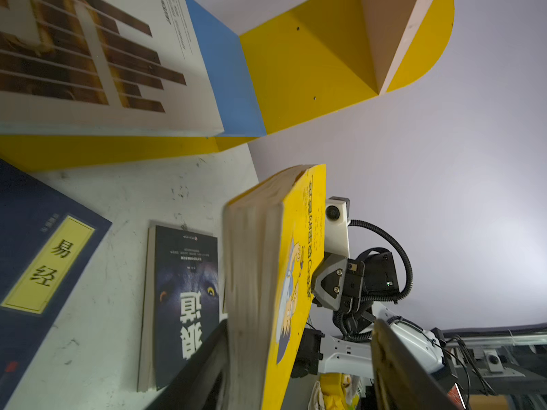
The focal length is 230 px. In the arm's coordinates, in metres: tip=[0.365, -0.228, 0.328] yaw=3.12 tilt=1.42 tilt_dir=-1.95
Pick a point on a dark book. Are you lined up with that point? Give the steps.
Dark book: pixel (182, 298)
Spot straight below the gripper: left of the image
Offset right in the image ~ 0.177 m
Offset up in the image ~ 0.118 m
Image right, in the arm's axes = (cos(yaw), sin(yaw)) = (cos(3.12), sin(3.12)) = (-1.000, 0.022)
Image up, in the arm's axes = (-sin(yaw), cos(yaw)) = (-0.022, -1.000)
Move = offset right * image right + offset up * image up = 0.177 * (-1.000, 0.022) + 0.118 * (-0.022, -1.000) = (-0.180, -0.114) m
New position = tip + move = (0.365, -0.228) + (-0.180, -0.114) = (0.185, -0.342) m
Distance to move = sqrt((-0.180)**2 + (-0.114)**2) = 0.213 m
Lined up (within 0.02 m)? 0.213 >= 0.02, so no
